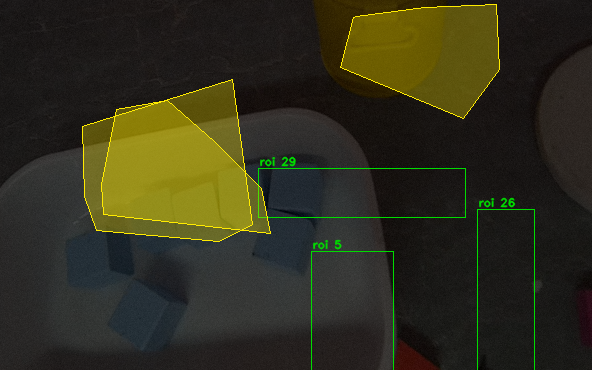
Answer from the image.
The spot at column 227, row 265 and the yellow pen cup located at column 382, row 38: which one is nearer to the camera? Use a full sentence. Weighing the spot at column 227, row 265 against the yellow pen cup located at column 382, row 38 for camera distance, the nearer is the yellow pen cup located at column 382, row 38.
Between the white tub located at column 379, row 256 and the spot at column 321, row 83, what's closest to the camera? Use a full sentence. Of the white tub located at column 379, row 256 and the spot at column 321, row 83, the shallower in depth is the white tub located at column 379, row 256.
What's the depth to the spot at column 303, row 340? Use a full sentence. In camera coordinates, the spot at column 303, row 340 has a depth of 283 mm.
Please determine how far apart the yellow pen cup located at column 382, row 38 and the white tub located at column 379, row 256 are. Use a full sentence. The distance separating the yellow pen cup located at column 382, row 38 and the white tub located at column 379, row 256 is roughly 119 mm.
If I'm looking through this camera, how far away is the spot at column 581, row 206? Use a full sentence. From the lens, the spot at column 581, row 206 is about 279 mm away.
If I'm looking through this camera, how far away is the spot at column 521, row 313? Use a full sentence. From the lens, the spot at column 521, row 313 is about 268 mm away.
